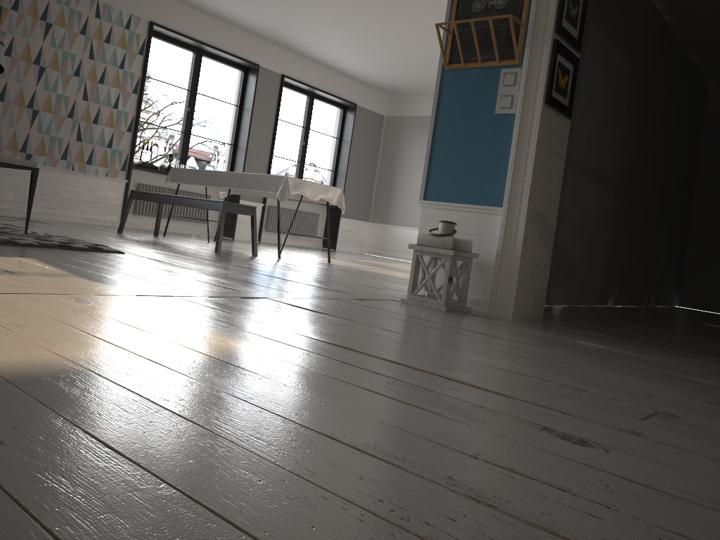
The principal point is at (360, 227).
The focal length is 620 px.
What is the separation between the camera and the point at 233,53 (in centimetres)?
889

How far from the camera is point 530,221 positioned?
338cm

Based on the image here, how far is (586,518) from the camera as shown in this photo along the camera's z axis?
2.74ft

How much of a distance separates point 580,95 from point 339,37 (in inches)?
178

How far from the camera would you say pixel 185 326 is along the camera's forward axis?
180 cm

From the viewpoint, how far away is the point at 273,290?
121 inches

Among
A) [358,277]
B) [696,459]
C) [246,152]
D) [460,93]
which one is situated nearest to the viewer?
[696,459]

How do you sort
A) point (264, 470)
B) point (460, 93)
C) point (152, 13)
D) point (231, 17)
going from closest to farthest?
point (264, 470)
point (460, 93)
point (152, 13)
point (231, 17)

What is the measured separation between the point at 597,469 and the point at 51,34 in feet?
24.6

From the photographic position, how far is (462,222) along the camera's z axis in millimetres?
3607

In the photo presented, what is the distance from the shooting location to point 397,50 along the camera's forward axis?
29.0ft

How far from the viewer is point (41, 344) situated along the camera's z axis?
1.35 meters

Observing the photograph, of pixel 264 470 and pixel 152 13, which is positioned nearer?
pixel 264 470

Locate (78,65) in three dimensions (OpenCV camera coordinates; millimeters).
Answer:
(-3266, -1884, 7215)

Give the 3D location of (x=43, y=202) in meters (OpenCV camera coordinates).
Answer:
(-3.60, -0.29, 7.07)

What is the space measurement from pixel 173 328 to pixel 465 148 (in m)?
2.35

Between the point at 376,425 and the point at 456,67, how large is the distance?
9.74ft

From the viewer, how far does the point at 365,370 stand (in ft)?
5.13

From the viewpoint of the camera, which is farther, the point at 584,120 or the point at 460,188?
the point at 584,120

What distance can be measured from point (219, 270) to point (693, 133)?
673 cm

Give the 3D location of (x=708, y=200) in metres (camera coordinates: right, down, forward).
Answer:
(4.59, -0.35, 8.19)

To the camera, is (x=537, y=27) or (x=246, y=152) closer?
(x=537, y=27)

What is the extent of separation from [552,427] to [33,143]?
23.2 feet
